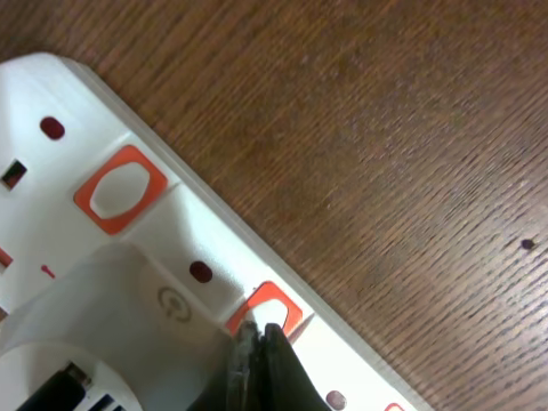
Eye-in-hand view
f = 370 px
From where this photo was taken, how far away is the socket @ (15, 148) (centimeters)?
The socket @ (15, 148) sits about 10.0 centimeters away.
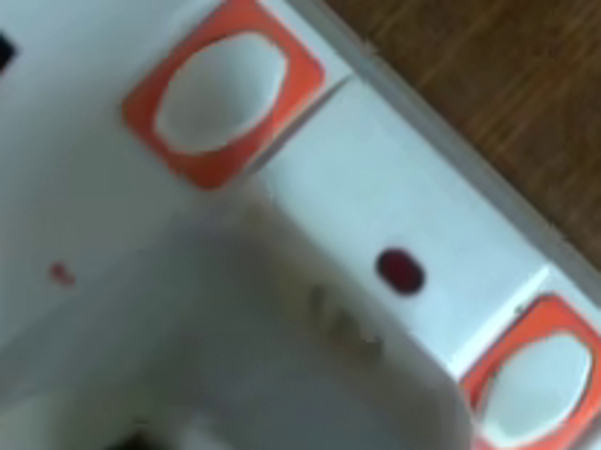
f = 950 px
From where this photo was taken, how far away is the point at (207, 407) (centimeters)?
The point at (207, 407) sits about 9.4 centimeters away.
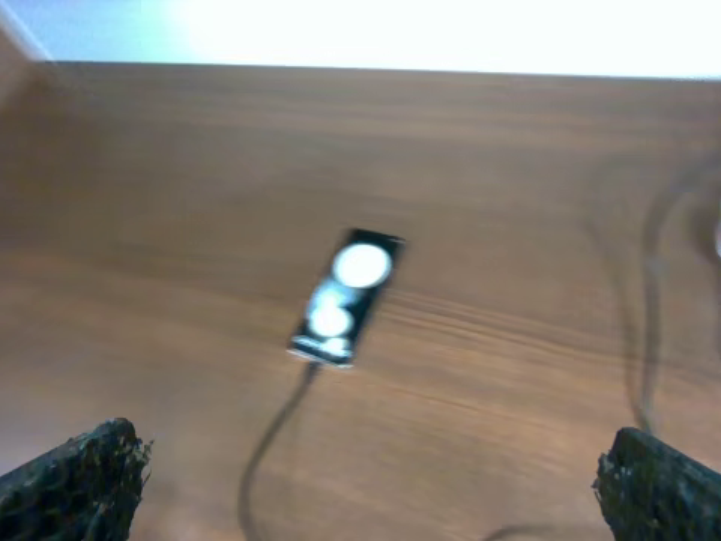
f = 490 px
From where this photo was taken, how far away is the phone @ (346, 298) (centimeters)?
The phone @ (346, 298) sits about 53.2 centimeters away.
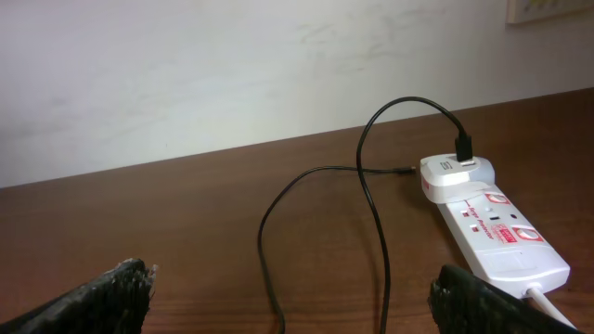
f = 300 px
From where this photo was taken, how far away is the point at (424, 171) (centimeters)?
The point at (424, 171) sits about 33.6 centimeters away.
